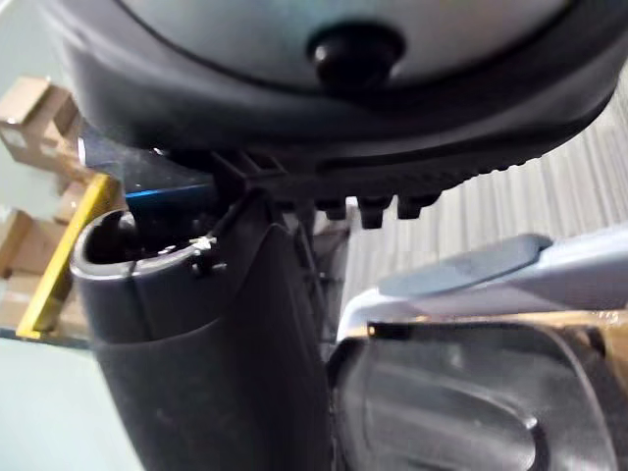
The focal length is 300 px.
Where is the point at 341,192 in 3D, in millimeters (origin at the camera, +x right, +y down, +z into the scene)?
(6, -12, 79)

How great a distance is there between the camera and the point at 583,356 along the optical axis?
143 mm

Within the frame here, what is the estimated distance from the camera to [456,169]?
70 millimetres

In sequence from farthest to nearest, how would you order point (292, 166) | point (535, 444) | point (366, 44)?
point (535, 444) > point (292, 166) > point (366, 44)

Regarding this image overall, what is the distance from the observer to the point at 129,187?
0.06 metres

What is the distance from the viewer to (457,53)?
47 mm

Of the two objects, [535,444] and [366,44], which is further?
[535,444]

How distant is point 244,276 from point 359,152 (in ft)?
0.12

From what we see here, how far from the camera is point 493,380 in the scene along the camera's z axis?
0.17 metres

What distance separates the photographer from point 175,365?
0.06 m

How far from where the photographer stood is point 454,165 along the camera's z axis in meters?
0.07

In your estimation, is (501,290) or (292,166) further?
(501,290)

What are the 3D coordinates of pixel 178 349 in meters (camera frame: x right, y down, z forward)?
(-0.026, 0.021, 0.056)

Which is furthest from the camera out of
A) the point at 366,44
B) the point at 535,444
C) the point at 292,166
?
the point at 535,444

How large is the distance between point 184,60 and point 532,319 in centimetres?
20.1

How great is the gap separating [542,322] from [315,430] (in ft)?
0.50

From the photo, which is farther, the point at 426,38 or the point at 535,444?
the point at 535,444

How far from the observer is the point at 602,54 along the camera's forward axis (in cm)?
4.9

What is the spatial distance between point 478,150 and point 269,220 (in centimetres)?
4.9

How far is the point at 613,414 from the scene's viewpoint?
0.12m

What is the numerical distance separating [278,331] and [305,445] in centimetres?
3.3

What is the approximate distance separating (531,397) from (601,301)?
0.06 meters

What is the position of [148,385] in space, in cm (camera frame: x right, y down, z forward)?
(-3.3, 2.8, 5.8)
